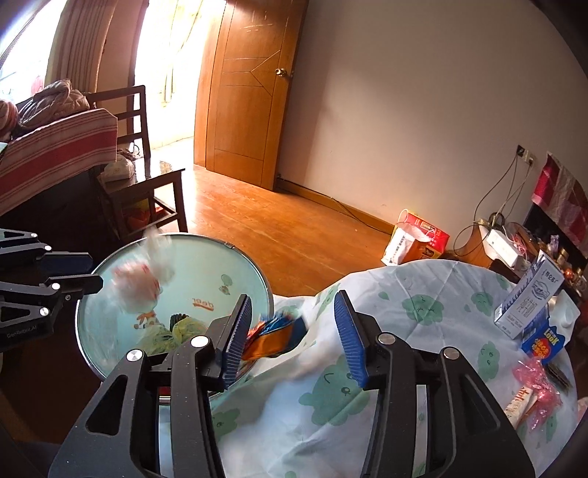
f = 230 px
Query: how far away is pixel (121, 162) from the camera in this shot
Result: About 72.8 cm.
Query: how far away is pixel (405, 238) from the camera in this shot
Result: About 118.0 cm.
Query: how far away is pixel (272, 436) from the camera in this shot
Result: About 11.9 cm.
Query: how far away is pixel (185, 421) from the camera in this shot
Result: About 4.0 cm.
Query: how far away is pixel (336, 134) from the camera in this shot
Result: About 150.2 cm.
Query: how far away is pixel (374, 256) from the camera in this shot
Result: About 136.8 cm.
